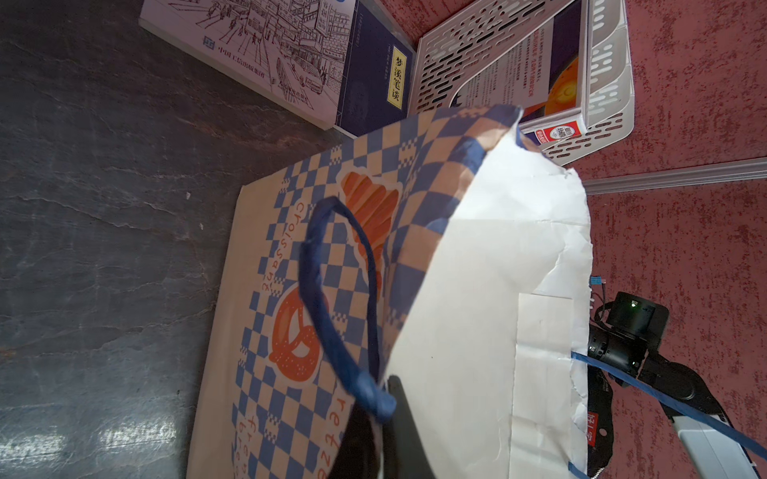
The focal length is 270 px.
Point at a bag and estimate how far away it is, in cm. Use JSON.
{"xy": [273, 375], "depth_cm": 17.8}
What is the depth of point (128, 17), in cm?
22.4
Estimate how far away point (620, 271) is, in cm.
73.6
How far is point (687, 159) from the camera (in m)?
0.649
